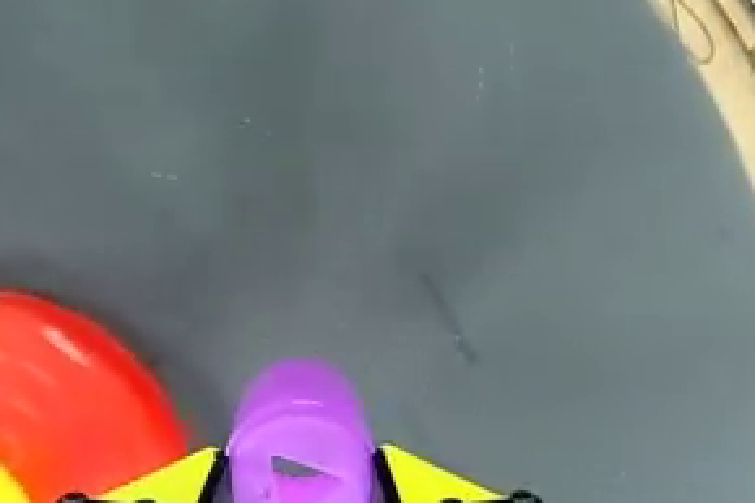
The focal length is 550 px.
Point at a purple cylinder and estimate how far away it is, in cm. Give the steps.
Pixel: (298, 454)
Opposite edges: (227, 457), (373, 457)
Size in the image = 373 - 227 = 146 px
True size ≈ 3.0 cm
Depth = focal length × true size / size in the image = 550 × 3.0 / 146 = 11.3 cm
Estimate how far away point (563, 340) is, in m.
0.22
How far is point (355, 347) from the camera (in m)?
0.21
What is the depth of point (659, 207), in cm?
22.7
